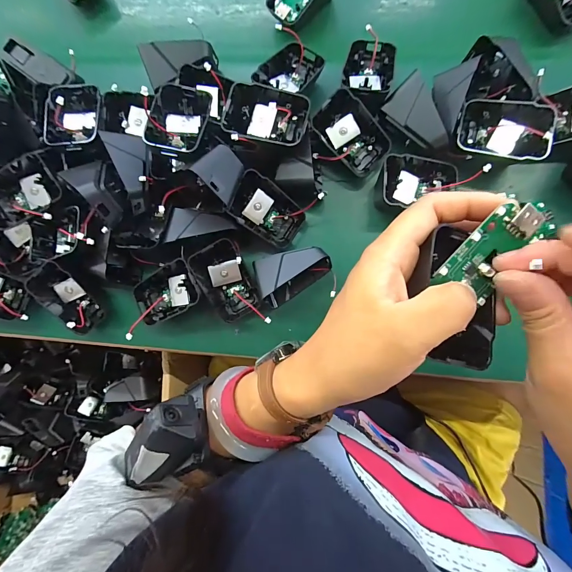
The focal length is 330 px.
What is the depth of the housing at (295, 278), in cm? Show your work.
Edge pixels: (256, 285), (332, 267)
Actual size ≈ 6.9 cm
Size in the image = sqrt((332 - 256)^2 + (285 - 267)^2) = 78 px
Distance from the camera = focal length * actual size / size in the image = 330 * 6.9 / 78 = 29.2 cm
